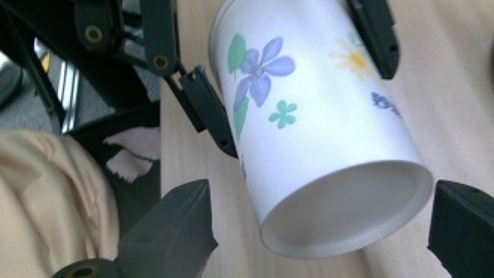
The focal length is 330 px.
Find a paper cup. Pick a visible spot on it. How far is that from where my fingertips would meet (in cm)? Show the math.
Where the fingertips would meet: at (317, 197), depth ≈ 11.2 cm
Paper cup: at (339, 180), depth ≈ 8.5 cm
Ahead = object depth - fingertip depth = 8.5 - 11.2 = -2.7 cm
Right of the fingertips ≈ 0.4 cm
Down from the fingertips ≈ -0.6 cm
Total distance = sqrt(ahead^2 + right^2 + down^2) = sqrt((-2.7)^2 + 0.4^2 + (-0.6)^2) = 2.8 cm
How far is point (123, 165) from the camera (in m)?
0.308
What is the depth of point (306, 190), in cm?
8.2
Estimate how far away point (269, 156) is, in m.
0.084
